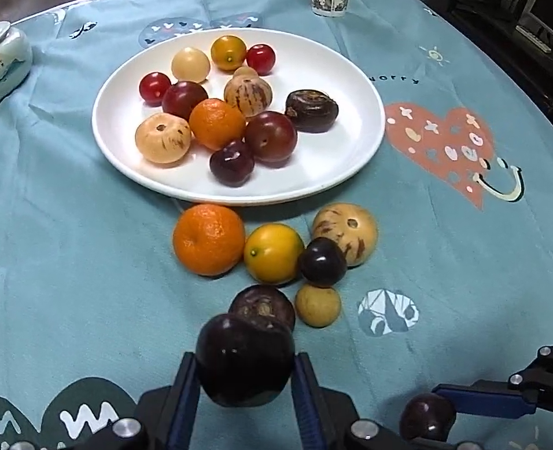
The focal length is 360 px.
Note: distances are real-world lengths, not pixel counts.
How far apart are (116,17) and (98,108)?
0.288 metres

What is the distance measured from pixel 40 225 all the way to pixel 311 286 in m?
0.211

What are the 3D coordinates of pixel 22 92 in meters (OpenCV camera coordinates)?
(-0.300, -0.175, 0.330)

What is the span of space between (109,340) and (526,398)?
0.241 m

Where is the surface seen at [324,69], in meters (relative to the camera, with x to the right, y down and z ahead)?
(0.052, -0.164, 0.349)

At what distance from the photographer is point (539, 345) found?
22.4cm

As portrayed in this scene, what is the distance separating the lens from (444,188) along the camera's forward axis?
29.9 cm

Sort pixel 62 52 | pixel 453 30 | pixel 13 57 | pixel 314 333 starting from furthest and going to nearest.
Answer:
1. pixel 453 30
2. pixel 62 52
3. pixel 13 57
4. pixel 314 333

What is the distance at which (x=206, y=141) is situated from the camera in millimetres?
260

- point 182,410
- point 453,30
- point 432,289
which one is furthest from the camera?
point 453,30

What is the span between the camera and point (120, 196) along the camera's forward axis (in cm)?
25.4

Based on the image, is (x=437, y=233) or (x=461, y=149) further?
(x=461, y=149)

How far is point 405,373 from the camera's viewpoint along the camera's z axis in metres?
0.206

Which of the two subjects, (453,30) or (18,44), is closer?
(18,44)

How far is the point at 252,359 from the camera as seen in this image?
0.100 m

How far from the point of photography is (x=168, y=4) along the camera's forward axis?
0.461 metres

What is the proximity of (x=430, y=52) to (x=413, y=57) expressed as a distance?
44mm

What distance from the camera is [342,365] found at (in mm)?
206

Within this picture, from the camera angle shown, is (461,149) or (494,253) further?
(461,149)

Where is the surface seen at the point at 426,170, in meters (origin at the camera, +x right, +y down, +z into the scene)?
(0.138, -0.053, 0.306)

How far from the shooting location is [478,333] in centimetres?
22.6

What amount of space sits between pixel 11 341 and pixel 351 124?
1.072 ft

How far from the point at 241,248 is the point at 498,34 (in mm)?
1200
